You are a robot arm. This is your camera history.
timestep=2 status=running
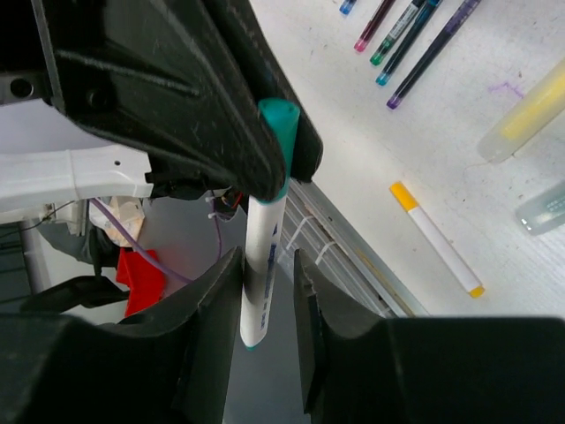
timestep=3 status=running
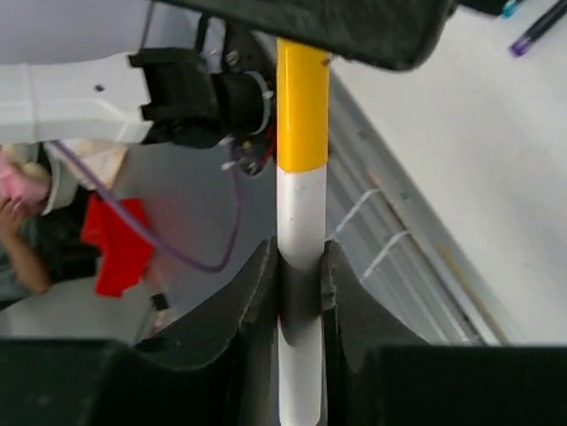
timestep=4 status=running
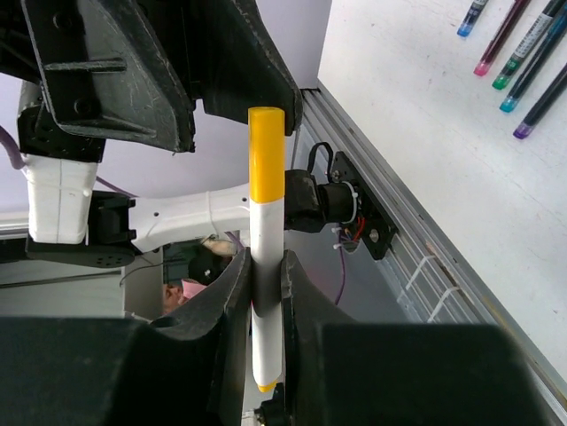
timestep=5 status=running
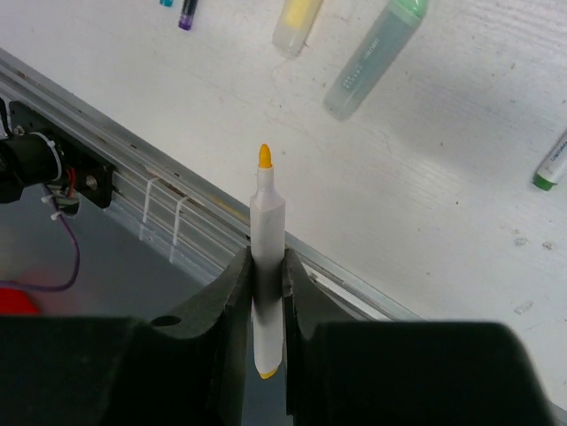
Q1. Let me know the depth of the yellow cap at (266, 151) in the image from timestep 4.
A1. Close to 4.4 inches.

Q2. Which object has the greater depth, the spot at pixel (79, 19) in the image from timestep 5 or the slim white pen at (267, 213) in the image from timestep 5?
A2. Probably the spot at pixel (79, 19) in the image from timestep 5.

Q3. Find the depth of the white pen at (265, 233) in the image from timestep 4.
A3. Depth: 4.9 inches.

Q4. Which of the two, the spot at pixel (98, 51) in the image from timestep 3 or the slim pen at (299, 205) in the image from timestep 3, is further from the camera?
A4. Probably the spot at pixel (98, 51) in the image from timestep 3.

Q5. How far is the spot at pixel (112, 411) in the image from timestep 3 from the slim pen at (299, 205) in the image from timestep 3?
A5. Just about 3.5 inches.

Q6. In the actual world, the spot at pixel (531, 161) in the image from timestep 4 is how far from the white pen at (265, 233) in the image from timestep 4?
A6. About 10.2 inches apart.

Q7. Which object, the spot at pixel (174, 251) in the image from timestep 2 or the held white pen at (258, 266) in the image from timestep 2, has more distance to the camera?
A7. Probably the spot at pixel (174, 251) in the image from timestep 2.

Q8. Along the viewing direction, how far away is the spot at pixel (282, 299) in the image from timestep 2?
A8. The spot at pixel (282, 299) in the image from timestep 2 sits about 19.9 inches away.

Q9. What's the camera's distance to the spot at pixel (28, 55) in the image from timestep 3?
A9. It's roughly 28.3 inches from the lens.

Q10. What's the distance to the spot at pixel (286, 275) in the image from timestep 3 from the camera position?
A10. About 5.2 inches from the camera.

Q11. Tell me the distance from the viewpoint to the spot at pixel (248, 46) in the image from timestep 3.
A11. Close to 21.3 inches.

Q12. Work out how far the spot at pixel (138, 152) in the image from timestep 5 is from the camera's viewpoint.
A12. That's 15.8 inches.

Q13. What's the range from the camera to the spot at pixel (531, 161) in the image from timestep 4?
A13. Roughly 10.8 inches from the viewpoint.

